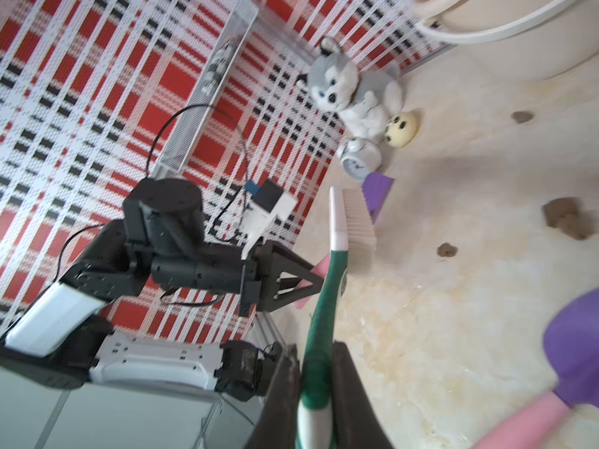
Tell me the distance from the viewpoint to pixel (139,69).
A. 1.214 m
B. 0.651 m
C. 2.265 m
B

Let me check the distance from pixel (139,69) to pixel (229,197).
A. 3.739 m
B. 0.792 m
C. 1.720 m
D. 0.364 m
D

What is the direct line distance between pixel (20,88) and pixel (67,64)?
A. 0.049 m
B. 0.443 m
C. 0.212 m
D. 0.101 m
D

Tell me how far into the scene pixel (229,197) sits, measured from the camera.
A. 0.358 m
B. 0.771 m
B

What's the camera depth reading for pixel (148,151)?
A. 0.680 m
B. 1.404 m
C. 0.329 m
A

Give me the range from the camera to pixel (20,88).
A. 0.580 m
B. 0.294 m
A

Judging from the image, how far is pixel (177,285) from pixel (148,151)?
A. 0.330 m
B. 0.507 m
B

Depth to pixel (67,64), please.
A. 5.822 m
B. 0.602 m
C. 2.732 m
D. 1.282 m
B

